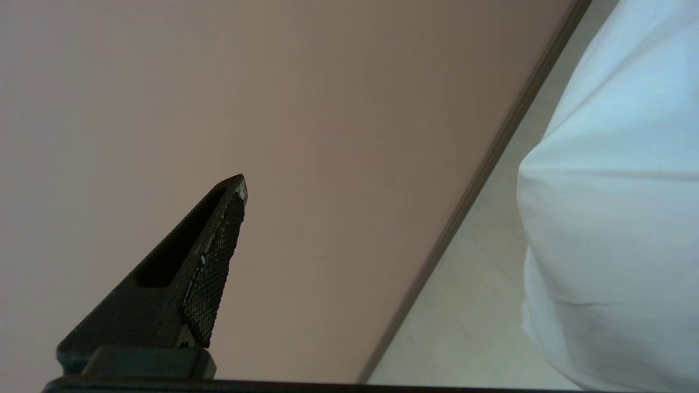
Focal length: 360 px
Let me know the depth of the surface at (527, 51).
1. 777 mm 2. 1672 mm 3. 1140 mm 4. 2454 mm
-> 1. 777 mm
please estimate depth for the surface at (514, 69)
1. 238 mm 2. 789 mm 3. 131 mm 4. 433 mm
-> 2. 789 mm
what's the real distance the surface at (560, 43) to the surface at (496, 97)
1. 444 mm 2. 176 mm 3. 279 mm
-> 2. 176 mm
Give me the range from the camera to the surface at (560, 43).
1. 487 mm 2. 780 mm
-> 2. 780 mm
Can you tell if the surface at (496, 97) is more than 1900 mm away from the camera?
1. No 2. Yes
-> 1. No
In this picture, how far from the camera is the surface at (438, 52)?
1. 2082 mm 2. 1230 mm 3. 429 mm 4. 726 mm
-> 4. 726 mm
